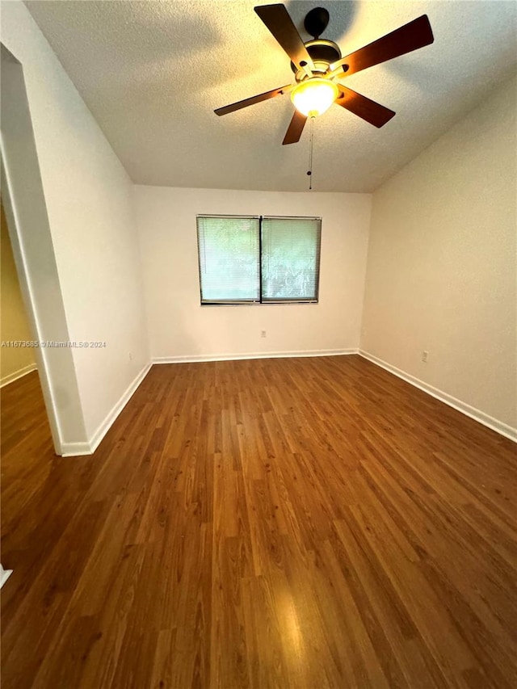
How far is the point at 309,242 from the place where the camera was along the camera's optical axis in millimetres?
3777

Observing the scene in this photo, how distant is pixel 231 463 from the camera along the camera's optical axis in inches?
69.5

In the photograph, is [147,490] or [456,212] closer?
[147,490]

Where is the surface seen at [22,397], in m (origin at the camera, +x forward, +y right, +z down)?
(2.68, -2.52, 0.57)

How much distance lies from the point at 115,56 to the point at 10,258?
2.76 meters

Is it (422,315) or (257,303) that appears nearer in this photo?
(422,315)

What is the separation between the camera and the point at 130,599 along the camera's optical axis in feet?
3.29

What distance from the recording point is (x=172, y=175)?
121 inches

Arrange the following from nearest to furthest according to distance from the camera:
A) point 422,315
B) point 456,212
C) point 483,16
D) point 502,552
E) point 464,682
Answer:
point 464,682 < point 502,552 < point 483,16 < point 456,212 < point 422,315

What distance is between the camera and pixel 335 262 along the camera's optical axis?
3.86 m

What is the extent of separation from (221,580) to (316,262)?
3.72 metres

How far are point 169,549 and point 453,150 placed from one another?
3.82m

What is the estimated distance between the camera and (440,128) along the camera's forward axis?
95.6 inches

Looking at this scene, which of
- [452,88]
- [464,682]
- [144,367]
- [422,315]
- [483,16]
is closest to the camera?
[464,682]

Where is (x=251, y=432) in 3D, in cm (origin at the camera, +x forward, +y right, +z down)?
(212, -6, 74)

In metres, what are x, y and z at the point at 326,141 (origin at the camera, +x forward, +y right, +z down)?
(2.57, 0.70, -2.07)

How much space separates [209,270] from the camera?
365 centimetres

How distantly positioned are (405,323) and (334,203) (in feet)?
6.55

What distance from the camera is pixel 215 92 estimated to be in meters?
1.97

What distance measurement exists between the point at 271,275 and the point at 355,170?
164 centimetres

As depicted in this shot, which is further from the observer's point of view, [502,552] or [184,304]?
[184,304]

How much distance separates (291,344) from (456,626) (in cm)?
331

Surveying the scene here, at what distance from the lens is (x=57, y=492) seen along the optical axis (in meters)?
1.53
